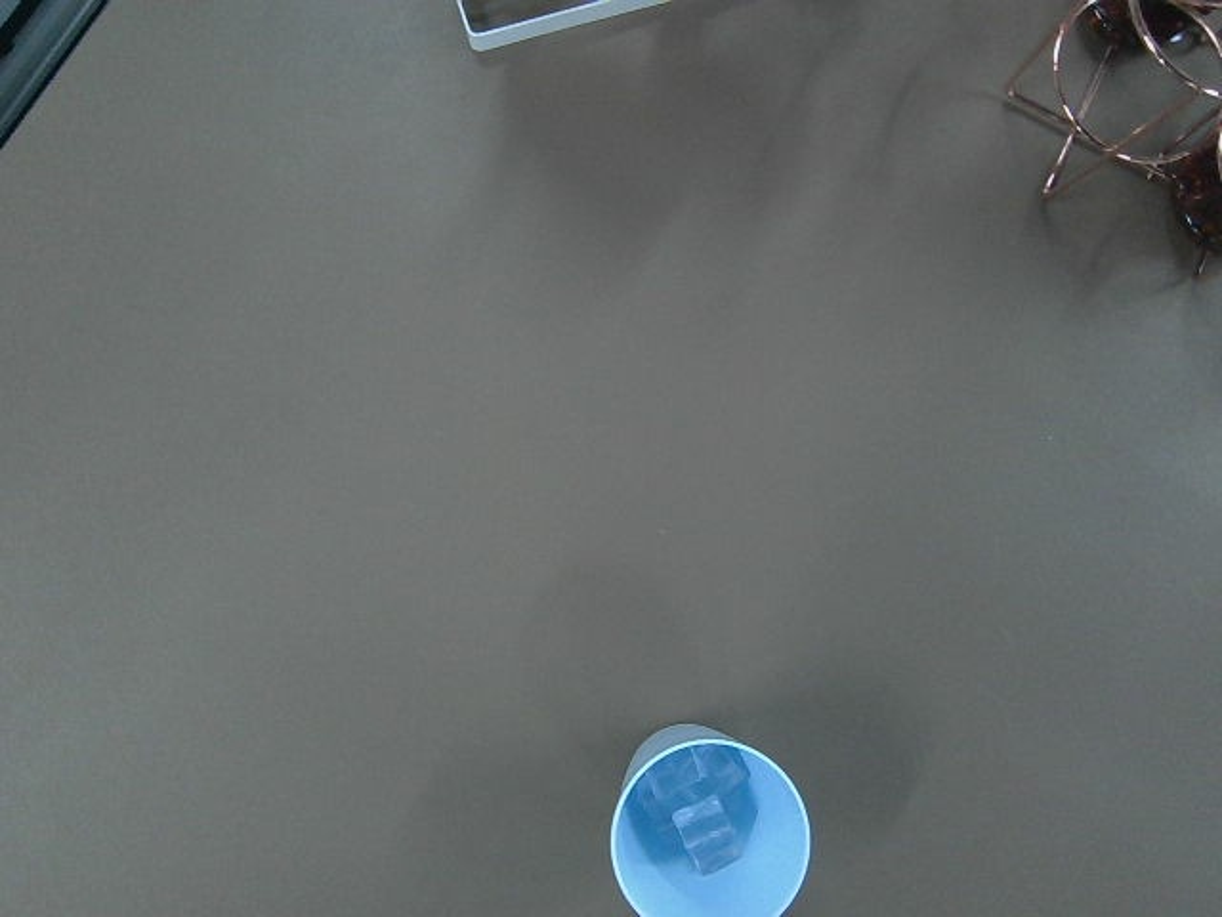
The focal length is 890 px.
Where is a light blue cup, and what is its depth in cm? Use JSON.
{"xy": [757, 887], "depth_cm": 36.8}
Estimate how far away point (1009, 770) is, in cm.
42.8
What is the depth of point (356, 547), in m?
0.423
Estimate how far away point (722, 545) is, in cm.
43.1
